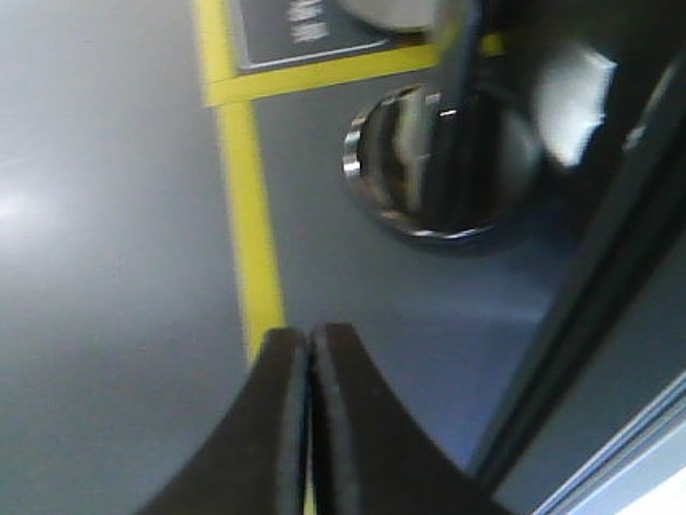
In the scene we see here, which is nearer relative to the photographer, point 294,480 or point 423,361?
point 294,480

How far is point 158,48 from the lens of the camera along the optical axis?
1.465 m

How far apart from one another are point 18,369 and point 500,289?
0.729 m

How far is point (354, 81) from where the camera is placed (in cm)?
146.3

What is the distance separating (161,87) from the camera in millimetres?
1417

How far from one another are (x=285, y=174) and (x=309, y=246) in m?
0.148

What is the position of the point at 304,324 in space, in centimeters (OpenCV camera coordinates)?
(-5.5, 9.7, 116.2)

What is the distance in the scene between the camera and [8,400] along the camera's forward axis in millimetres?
1156

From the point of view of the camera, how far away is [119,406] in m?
1.150

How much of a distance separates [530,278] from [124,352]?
2.053 ft

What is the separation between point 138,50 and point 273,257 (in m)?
0.514

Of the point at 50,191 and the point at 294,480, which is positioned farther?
the point at 50,191

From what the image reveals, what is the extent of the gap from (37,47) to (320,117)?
556 millimetres

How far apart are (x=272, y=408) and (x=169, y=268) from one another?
1188 mm

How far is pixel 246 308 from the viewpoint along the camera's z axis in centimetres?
122.0

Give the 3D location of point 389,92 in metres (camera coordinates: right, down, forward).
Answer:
(0.087, -0.302, 1.439)

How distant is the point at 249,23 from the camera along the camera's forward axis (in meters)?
1.502

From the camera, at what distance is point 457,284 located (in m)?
1.241

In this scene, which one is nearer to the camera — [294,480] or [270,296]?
[294,480]

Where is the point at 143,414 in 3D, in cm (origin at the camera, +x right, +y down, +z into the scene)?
(-28.1, 22.1, 114.7)

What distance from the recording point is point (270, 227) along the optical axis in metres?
1.295
